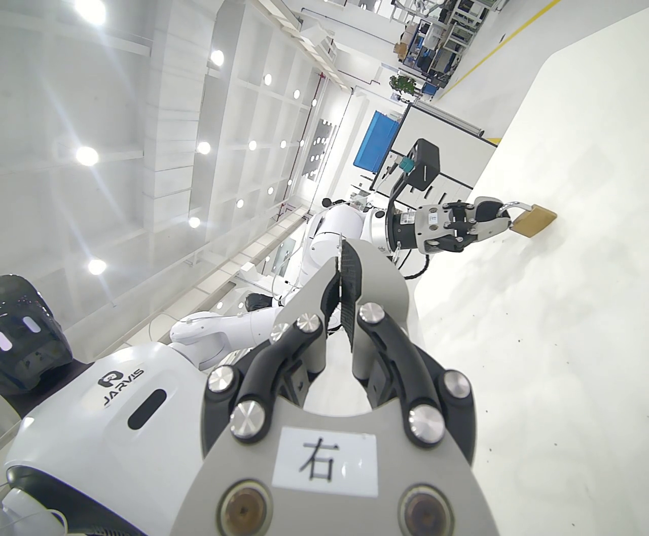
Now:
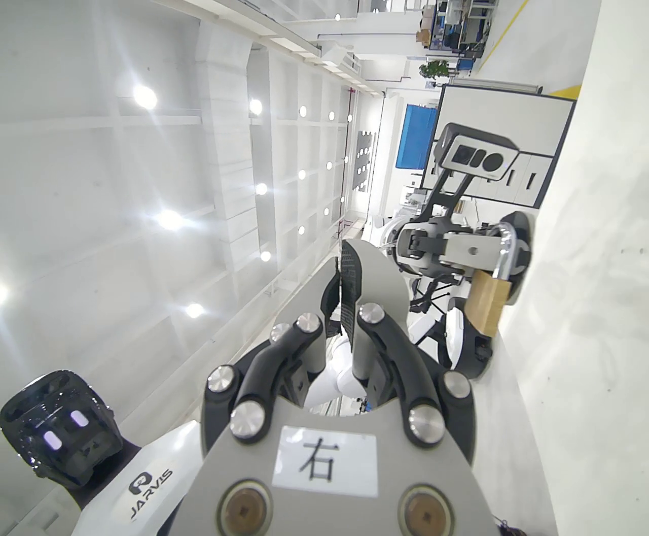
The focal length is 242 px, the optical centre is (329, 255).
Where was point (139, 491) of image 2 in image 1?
[110, 384]
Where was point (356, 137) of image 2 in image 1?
[316, 124]
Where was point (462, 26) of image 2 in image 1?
[436, 53]
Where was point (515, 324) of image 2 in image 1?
[422, 292]
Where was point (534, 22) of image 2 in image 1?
[492, 74]
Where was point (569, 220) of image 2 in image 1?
hidden
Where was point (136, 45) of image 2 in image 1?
out of view
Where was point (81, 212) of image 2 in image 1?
out of view
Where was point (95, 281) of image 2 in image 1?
out of view
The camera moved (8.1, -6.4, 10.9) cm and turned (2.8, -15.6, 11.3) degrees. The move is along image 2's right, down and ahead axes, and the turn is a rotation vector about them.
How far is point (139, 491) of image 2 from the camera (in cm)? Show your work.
In image 1: (110, 384)
Lens distortion: too large to triangulate
Depth ~ 29.6 cm
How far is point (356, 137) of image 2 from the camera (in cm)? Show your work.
In image 1: (316, 124)
Lens distortion: small
Without the rotation = (316, 124) rotated by (-2.8, 15.6, -11.3) degrees = (358, 136)
Shift in x = 358 - 356 = 2 px, too small to triangulate
Depth ~ 639.1 cm
